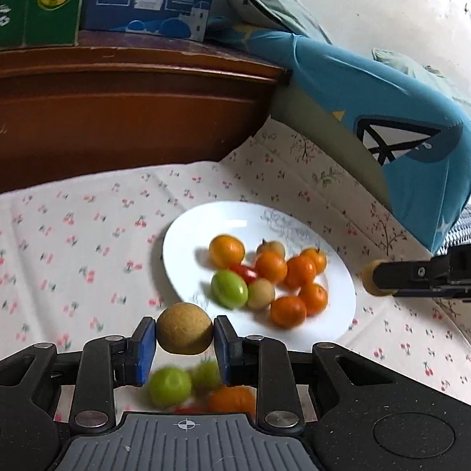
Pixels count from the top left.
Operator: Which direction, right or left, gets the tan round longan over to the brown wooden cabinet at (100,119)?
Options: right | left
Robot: left
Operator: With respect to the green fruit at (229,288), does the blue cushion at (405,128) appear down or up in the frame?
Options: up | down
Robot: up
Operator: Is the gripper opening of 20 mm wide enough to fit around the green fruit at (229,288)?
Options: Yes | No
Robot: No
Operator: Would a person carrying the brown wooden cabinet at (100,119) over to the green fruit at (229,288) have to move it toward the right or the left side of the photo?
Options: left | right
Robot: right
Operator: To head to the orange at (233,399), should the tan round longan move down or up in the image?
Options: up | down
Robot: down
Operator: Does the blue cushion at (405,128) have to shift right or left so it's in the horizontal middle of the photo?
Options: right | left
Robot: left
